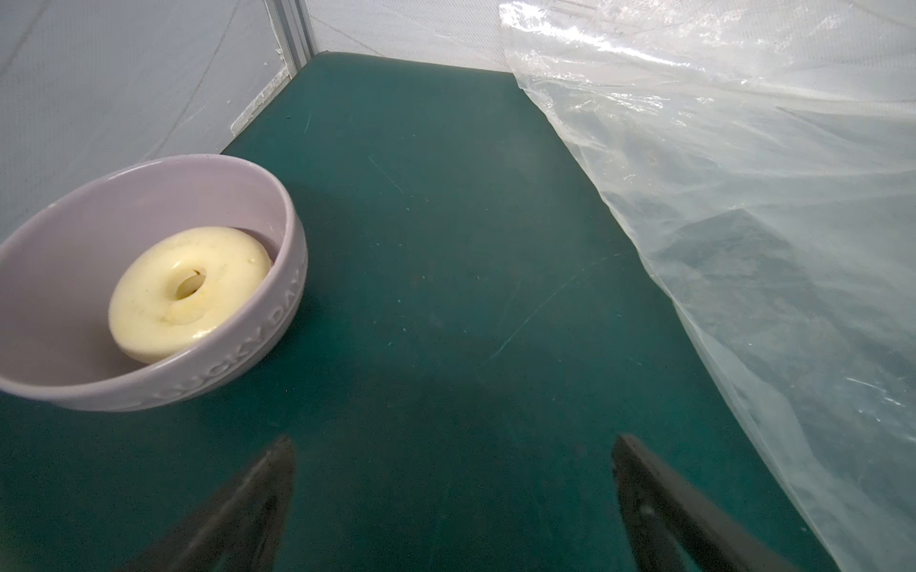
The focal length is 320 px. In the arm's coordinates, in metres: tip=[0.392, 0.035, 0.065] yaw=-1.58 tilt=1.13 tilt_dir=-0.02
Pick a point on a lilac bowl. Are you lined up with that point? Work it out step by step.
Lilac bowl: at (292, 237)
Where the gripper would land if it went straight down: (452, 487)
Error right in the picture: about -0.074 m
Error up in the picture: about 0.086 m
Picture right, in the arm's axes = (cos(yaw), sin(yaw)) = (cos(-1.58), sin(-1.58)) = (-0.009, -1.000)
Picture up, in the arm's axes = (-sin(yaw), cos(yaw)) = (1.000, -0.009)
Move = error right * picture right + error up * picture up = -0.074 * (-0.009, -1.000) + 0.086 * (1.000, -0.009) = (0.087, 0.073) m
Target = tip + move = (0.392, 0.035) + (0.087, 0.073) = (0.479, 0.108) m
Distance to move = sqrt(0.087^2 + 0.073^2) = 0.114 m
Lined up (within 0.02 m)? 0.114 >= 0.02, so no
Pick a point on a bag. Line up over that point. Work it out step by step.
Bag: at (743, 248)
Where the gripper would land if it went straight down: (452, 487)
Error right in the picture: about 0.195 m
Error up in the picture: about 0.127 m
Picture right, in the arm's axes = (cos(yaw), sin(yaw)) = (cos(-1.58), sin(-1.58)) = (-0.009, -1.000)
Picture up, in the arm's axes = (-sin(yaw), cos(yaw)) = (1.000, -0.009)
Move = error right * picture right + error up * picture up = 0.195 * (-0.009, -1.000) + 0.127 * (1.000, -0.009) = (0.125, -0.196) m
Target = tip + move = (0.392, 0.035) + (0.125, -0.196) = (0.517, -0.161) m
Distance to move = sqrt(0.125^2 + (-0.196)^2) = 0.232 m
Already lined up (within 0.02 m)? 0.232 >= 0.02, so no
